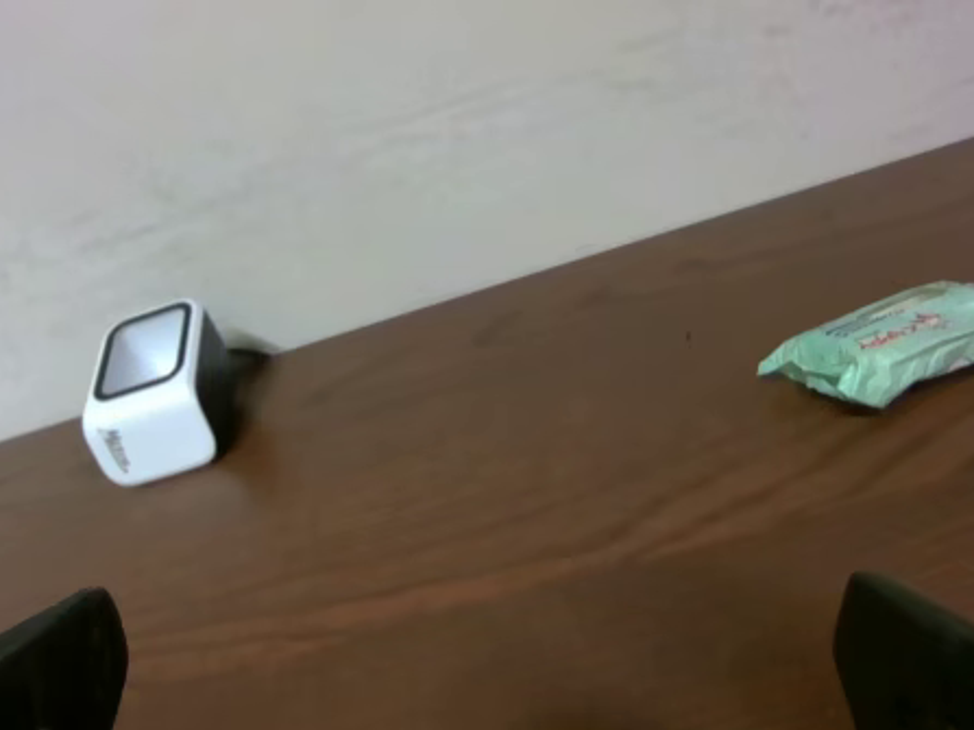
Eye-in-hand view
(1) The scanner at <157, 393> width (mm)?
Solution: 115
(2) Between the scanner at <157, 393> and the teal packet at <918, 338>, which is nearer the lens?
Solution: teal packet
